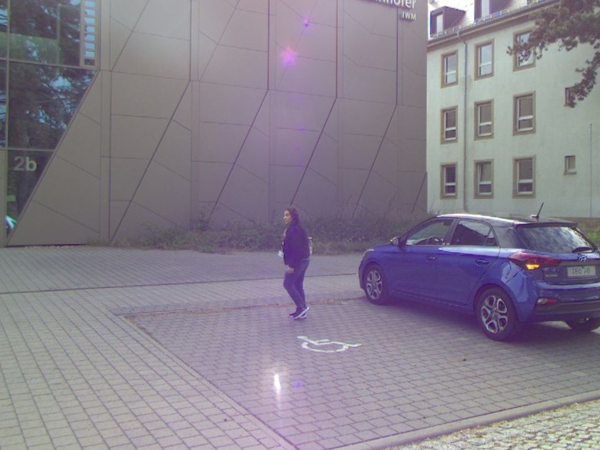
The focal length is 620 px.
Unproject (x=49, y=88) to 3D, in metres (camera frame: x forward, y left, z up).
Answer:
(39.24, 16.08, 8.42)

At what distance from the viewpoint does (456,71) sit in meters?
38.6

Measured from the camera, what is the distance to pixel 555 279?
24.1 feet

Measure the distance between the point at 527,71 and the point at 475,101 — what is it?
4131 millimetres

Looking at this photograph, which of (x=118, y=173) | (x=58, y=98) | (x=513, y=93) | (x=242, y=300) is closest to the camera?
(x=242, y=300)

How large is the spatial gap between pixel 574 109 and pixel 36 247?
26.9m

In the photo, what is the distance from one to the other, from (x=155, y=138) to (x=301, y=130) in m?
5.15

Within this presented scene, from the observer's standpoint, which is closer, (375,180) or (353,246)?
(353,246)

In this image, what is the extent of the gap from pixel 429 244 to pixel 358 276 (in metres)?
1.76

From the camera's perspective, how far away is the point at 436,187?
40.4m

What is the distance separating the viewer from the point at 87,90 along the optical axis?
1754cm

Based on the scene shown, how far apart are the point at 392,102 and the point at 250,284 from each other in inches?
554

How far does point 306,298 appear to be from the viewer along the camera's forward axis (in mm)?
8483

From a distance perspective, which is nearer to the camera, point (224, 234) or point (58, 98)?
point (224, 234)

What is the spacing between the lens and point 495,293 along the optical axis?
296 inches

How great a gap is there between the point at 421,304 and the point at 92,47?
507 inches

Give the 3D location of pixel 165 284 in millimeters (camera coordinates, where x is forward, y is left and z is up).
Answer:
(10622, 2302, -982)

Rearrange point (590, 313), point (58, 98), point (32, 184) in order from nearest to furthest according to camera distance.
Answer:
point (590, 313) → point (32, 184) → point (58, 98)

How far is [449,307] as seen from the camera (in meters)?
9.07

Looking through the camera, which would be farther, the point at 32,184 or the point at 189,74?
the point at 189,74

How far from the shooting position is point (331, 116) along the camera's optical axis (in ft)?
71.6

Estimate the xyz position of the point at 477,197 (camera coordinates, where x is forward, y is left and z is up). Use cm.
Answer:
(3735, -1073, 163)

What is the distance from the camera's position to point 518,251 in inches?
285
